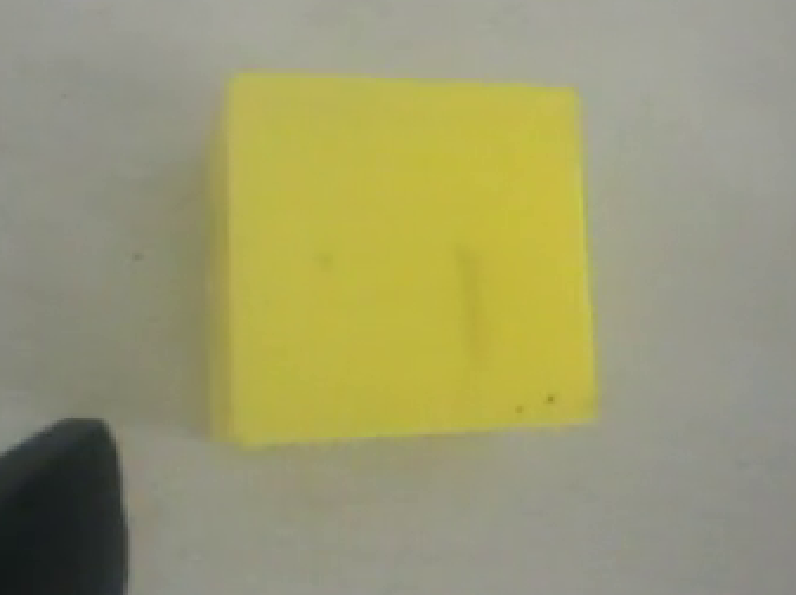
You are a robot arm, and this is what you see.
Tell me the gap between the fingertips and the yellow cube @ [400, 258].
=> 78 mm.
